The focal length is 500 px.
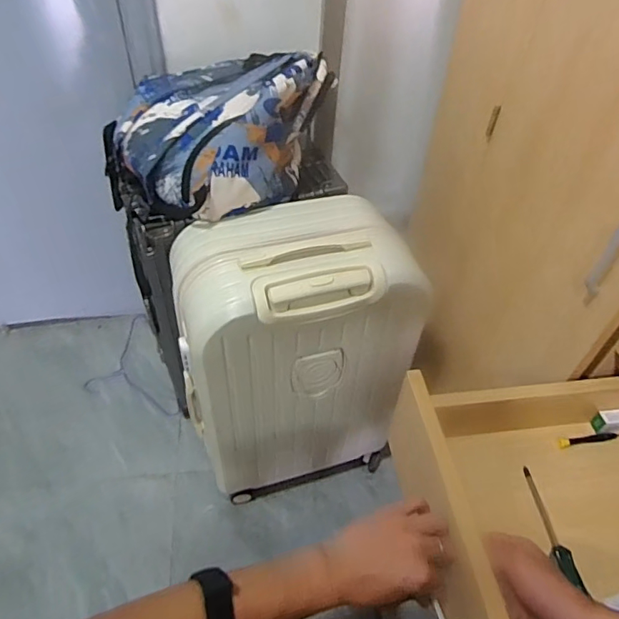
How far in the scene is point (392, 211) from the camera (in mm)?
1324

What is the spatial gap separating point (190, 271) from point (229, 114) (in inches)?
10.85

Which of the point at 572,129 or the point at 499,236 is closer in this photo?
the point at 572,129

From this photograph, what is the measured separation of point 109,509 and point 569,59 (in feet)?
4.047

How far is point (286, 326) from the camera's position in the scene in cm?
78.7

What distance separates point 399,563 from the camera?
43.2cm

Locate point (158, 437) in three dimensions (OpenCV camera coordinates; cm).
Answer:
(-39.4, 33.2, 129.8)

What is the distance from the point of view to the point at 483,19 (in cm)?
81.4

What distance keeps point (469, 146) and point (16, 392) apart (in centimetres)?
129.6

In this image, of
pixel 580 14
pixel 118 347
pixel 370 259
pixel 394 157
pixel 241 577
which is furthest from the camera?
pixel 118 347

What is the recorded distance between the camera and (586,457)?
635 mm

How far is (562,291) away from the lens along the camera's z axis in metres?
0.657

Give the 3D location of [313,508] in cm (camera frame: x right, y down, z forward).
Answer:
(0.9, 46.7, 116.8)

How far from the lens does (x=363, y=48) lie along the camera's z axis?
3.501 feet

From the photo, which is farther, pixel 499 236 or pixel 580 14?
pixel 499 236

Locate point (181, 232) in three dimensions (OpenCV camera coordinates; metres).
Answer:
(-0.223, -0.134, 0.872)

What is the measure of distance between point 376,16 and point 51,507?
1.302 m

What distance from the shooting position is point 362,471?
1233mm

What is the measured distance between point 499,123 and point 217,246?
0.491 m

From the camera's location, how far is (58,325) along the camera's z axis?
150.9 cm

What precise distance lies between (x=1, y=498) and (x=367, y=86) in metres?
1.273

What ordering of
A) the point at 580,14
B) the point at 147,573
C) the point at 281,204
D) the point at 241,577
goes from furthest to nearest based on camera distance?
1. the point at 147,573
2. the point at 281,204
3. the point at 580,14
4. the point at 241,577

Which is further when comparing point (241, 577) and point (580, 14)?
point (580, 14)
